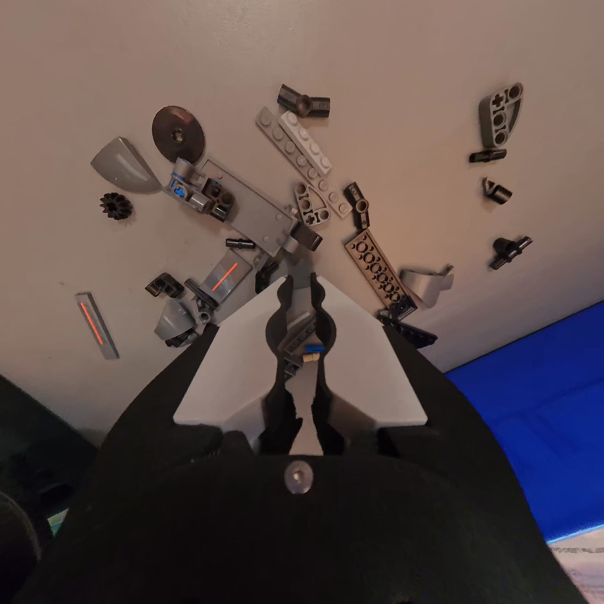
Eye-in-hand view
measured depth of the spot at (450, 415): 7 cm
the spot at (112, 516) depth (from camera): 5 cm
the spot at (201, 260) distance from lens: 15 cm
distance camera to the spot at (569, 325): 17 cm
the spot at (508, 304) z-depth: 17 cm
